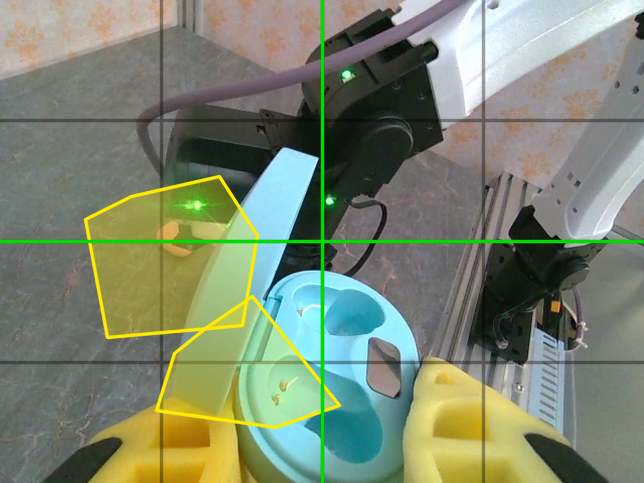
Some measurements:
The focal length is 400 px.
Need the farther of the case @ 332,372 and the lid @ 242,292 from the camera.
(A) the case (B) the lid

A

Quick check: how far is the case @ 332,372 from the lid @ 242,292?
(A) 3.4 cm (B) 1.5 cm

A

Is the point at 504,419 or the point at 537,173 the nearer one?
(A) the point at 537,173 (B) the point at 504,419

B

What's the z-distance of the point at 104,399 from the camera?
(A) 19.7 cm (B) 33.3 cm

B

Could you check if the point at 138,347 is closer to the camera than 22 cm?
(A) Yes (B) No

B

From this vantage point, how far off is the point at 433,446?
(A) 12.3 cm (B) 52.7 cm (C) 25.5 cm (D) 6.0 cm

D

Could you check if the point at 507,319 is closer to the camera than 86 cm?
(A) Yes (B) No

A

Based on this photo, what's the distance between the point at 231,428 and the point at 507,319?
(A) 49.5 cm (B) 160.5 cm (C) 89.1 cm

A

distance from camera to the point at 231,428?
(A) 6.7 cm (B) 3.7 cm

A

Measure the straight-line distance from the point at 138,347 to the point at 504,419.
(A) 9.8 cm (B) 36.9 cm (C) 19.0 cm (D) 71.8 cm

B

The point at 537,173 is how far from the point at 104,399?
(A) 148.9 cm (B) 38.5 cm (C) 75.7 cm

C

